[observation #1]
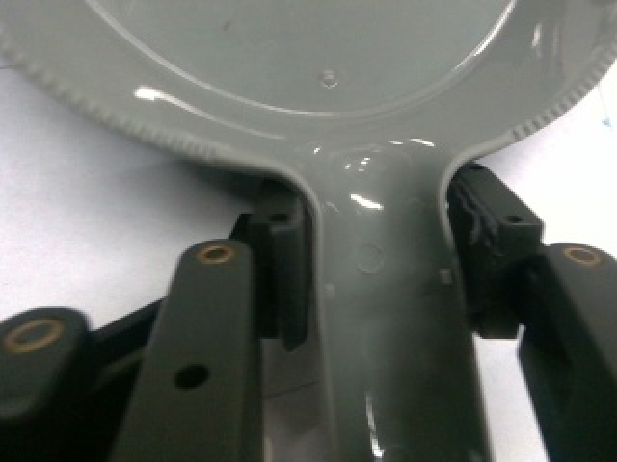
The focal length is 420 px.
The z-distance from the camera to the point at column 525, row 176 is 11.6 centimetres.
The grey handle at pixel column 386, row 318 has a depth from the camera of 8.6 centimetres.
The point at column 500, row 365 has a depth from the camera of 10.9 centimetres.
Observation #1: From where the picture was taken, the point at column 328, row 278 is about 9.0 centimetres away.
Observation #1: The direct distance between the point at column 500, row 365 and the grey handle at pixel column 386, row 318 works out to 4.6 centimetres.
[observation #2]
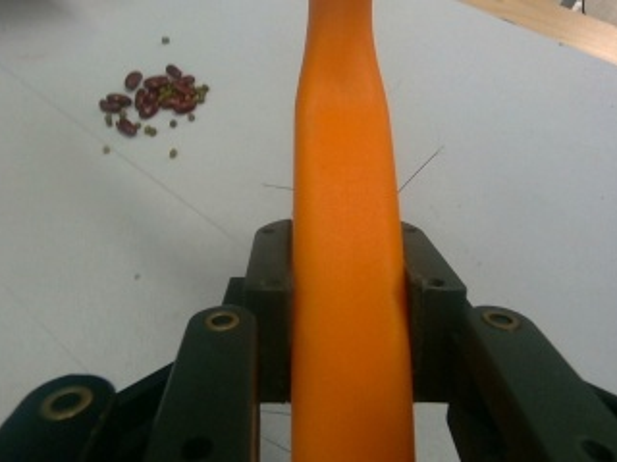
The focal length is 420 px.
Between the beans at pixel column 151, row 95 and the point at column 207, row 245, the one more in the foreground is the point at column 207, row 245.
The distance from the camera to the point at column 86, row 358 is 18.3 centimetres.
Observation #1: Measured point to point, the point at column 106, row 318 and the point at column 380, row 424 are 6.6 centimetres apart.
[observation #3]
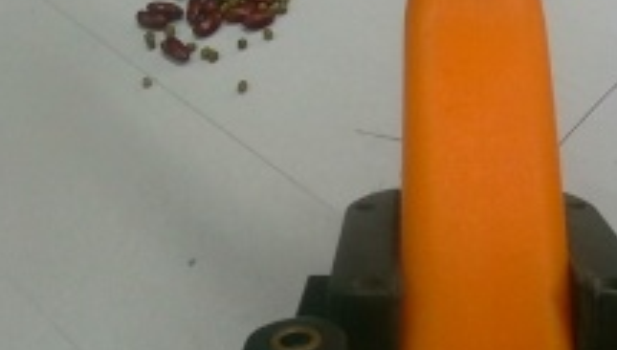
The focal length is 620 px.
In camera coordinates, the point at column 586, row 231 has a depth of 8.8 centimetres.
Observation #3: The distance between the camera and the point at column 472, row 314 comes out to 7.9 centimetres.
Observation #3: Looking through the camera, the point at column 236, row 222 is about 23.2 centimetres away.
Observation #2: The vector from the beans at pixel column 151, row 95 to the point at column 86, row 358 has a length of 17.2 centimetres.
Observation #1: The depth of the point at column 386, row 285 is 8.8 centimetres.
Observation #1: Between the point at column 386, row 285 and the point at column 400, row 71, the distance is 6.2 centimetres.
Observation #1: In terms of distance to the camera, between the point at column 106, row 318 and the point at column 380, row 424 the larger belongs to the point at column 106, row 318.
